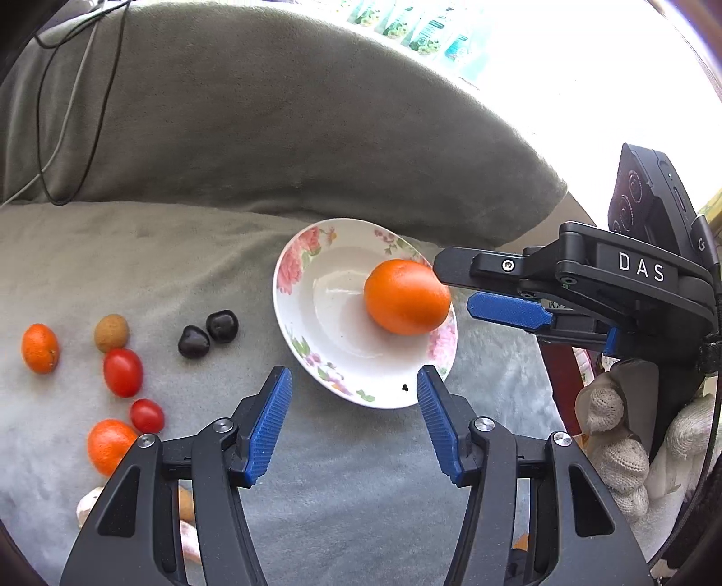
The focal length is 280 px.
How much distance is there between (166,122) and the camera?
15.9cm

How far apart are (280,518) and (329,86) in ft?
1.07

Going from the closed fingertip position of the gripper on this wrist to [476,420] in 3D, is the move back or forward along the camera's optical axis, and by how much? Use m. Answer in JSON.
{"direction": "back", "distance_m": 0.055}

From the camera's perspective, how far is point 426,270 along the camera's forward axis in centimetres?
23.3

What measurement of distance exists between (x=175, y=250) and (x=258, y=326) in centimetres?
10.1

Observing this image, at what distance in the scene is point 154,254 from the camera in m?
0.19

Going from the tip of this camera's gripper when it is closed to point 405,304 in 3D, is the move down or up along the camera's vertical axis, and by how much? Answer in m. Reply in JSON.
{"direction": "up", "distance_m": 0.031}

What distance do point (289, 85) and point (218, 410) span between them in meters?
0.25

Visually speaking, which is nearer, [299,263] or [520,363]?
[299,263]

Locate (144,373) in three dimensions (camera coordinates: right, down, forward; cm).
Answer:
(-15.0, 5.3, 15.0)

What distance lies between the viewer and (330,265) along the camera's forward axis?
0.838 feet

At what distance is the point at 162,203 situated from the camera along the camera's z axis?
21.2 cm

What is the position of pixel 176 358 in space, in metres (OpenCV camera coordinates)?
(-0.129, 0.043, 0.167)

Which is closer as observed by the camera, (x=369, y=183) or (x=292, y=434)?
(x=292, y=434)

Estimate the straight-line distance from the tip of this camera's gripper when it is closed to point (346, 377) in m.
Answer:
0.07

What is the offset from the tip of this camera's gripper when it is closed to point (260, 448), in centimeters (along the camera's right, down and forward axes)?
(-2.9, 1.2, -5.6)

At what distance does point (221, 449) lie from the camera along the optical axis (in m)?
0.07

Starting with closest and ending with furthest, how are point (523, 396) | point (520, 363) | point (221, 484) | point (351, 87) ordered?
1. point (221, 484)
2. point (351, 87)
3. point (523, 396)
4. point (520, 363)

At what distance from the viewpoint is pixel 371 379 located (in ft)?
0.71

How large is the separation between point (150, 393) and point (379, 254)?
0.802 feet

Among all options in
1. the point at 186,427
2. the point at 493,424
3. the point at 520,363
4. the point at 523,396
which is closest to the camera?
the point at 493,424

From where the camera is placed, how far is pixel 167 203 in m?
0.22

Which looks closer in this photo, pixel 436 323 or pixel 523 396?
pixel 436 323

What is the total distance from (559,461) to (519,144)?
33.2 centimetres

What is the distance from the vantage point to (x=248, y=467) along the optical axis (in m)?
0.06

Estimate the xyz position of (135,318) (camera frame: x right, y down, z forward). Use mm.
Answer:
(-167, 14, 162)

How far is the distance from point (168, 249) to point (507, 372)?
0.40 metres
